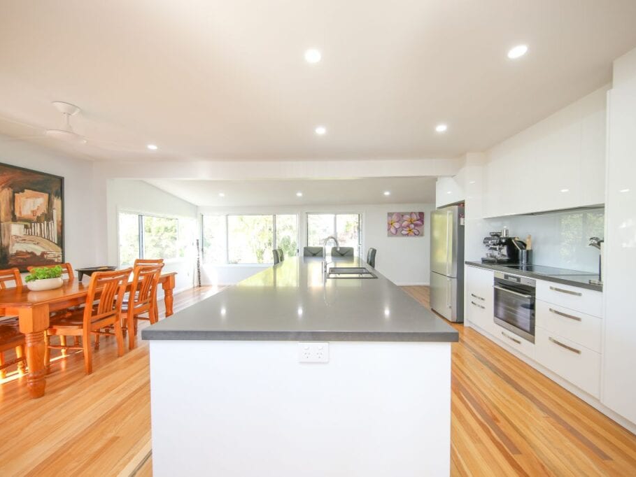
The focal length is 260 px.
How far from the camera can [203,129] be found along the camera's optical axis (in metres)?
2.75

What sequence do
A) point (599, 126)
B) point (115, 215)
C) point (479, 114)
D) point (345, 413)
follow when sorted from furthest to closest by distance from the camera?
point (115, 215), point (479, 114), point (599, 126), point (345, 413)

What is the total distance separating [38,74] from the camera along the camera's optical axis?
1.81m

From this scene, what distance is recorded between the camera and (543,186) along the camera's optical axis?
2.41 metres

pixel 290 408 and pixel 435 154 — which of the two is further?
pixel 435 154

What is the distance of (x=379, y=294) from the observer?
59.5 inches

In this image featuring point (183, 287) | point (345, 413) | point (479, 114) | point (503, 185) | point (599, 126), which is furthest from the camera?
point (183, 287)

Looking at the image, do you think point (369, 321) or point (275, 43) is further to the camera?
point (275, 43)

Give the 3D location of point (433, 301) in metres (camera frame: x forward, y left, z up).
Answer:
(4.20, -1.88, -1.03)

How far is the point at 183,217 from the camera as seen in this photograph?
626cm

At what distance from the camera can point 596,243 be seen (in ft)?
6.85

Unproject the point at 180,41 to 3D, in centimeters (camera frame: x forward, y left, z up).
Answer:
(149, 77, 110)

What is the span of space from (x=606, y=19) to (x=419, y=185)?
13.2 feet

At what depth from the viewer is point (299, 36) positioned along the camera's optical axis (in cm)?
144

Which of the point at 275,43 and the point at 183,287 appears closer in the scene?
the point at 275,43

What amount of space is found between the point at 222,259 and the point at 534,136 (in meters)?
6.50

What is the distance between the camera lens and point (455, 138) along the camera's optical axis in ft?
9.57

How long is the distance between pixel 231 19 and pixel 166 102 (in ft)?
3.81

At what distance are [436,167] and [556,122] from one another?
150 centimetres

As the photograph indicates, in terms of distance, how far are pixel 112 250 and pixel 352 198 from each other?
15.1 feet

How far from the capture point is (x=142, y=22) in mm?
1352

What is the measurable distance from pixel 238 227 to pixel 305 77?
547 cm

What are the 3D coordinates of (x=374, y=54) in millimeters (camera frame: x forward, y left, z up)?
(1573, -345, 1114)
